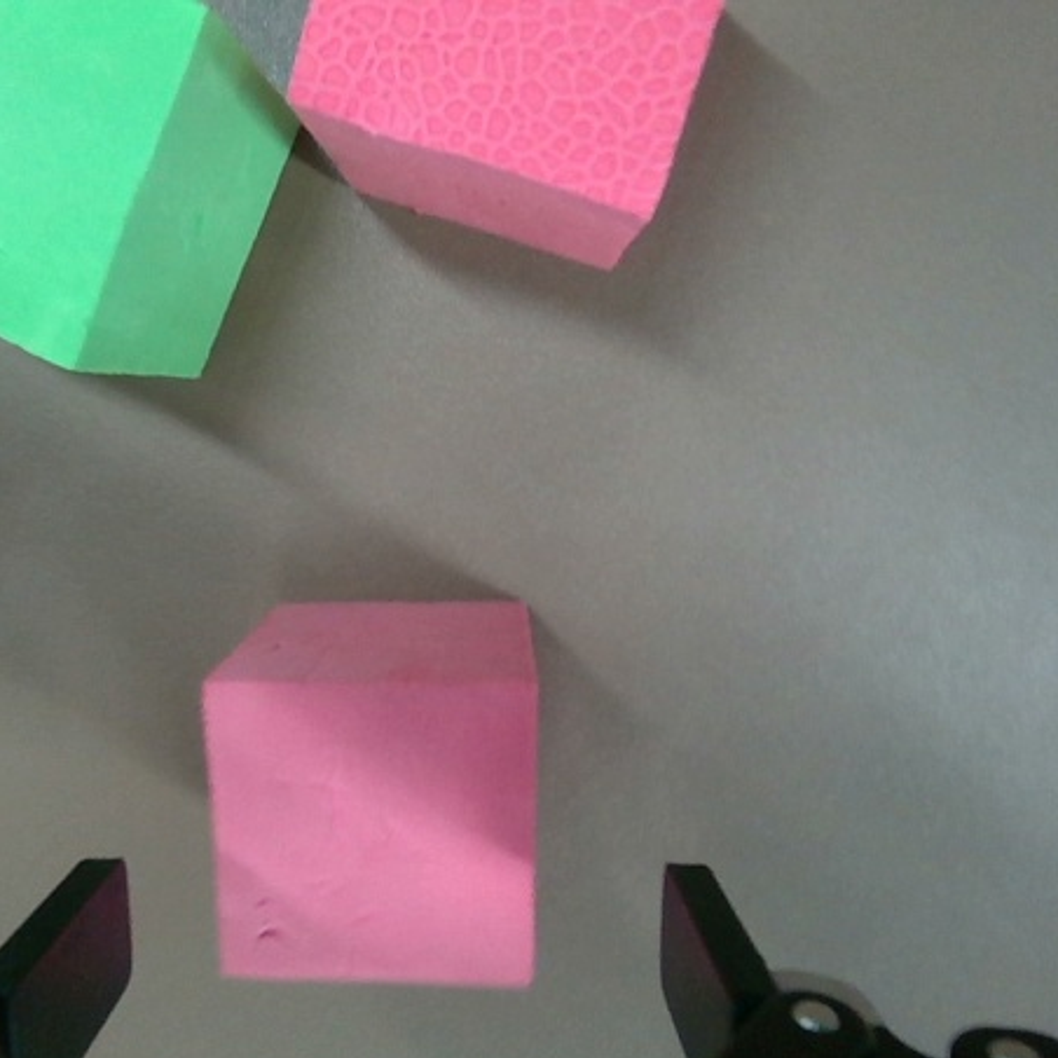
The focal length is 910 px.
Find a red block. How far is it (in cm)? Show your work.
Position in the image: (375, 792)
Edge pixels: (211, 794), (537, 794)
Apparent span = 537 - 211 = 326 px
Physical span ≈ 5.9 cm
Depth = focal length * physical span / apparent span = 910 * 5.9 / 326 = 16.5 cm
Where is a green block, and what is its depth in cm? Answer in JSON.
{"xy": [3, 176], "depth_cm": 14.7}
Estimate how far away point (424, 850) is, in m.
0.163
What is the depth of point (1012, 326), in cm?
19.4
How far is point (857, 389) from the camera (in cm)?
19.9
